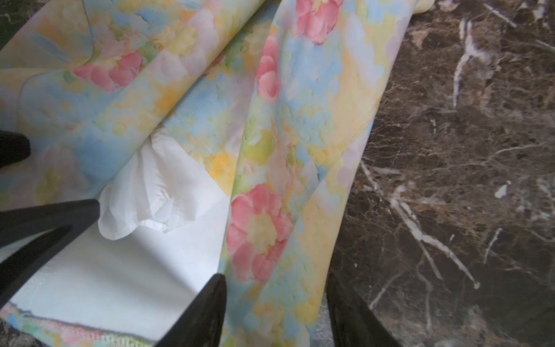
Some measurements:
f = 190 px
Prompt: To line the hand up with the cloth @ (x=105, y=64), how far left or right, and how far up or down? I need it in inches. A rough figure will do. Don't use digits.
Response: Five inches to the left, four inches up

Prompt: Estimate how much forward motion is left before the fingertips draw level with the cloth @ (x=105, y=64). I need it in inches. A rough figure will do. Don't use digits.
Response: Four inches

